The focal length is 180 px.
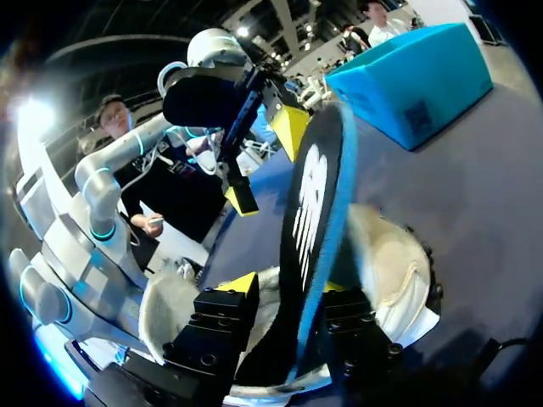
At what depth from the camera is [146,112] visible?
420.4 cm

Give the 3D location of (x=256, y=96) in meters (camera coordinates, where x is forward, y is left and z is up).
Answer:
(0.150, 0.026, 0.111)

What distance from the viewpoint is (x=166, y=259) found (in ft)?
7.816

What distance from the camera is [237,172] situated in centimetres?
20.1

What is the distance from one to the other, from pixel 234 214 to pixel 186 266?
1.660 metres

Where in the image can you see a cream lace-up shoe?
(390, 271)

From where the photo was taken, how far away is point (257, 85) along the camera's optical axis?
14.1cm

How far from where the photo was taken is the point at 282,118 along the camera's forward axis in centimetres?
12.2

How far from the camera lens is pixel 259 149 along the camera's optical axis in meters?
4.286

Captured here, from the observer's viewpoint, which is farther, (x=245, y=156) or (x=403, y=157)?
(x=245, y=156)

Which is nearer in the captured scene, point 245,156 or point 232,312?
point 232,312

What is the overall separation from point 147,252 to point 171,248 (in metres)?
0.561

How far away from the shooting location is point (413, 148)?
0.685ft

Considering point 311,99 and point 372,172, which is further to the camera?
point 311,99

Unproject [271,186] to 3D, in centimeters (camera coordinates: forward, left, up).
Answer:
(55.4, 3.6, 6.7)

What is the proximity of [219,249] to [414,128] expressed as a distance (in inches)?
23.05

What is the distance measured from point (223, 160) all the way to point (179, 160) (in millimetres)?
737

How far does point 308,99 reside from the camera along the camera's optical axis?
2.612 m
